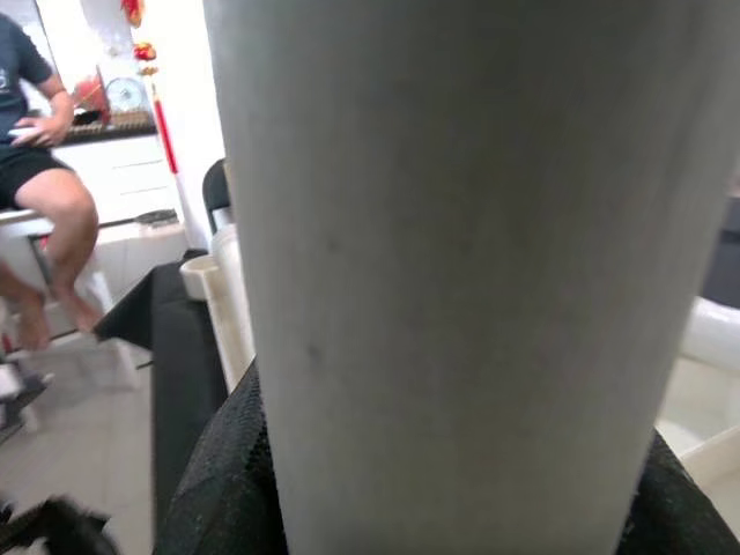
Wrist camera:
How far away does the spot at (570, 152) sit from the point where this was shot, in m? Format: JSON -> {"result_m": 0.05}
How far away does the spot at (650, 533) sit from the point where this was shot, in m? Format: JSON -> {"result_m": 0.06}
How far away does the spot at (332, 406) sit from the point where this was shot, in m? Format: JSON -> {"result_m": 0.06}
How far away does the spot at (242, 398) sit from the point where this was shot, in m? Format: JSON -> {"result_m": 0.07}
How far away does the spot at (212, 434) sit from the point where this was shot, in m? Format: JSON -> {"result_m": 0.07}
How far away does the spot at (244, 466) sit from the point where this was shot, in m? Format: JSON -> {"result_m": 0.06}
Estimate the camera's range to the spot at (287, 487). I need it in m. Format: JSON -> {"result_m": 0.06}
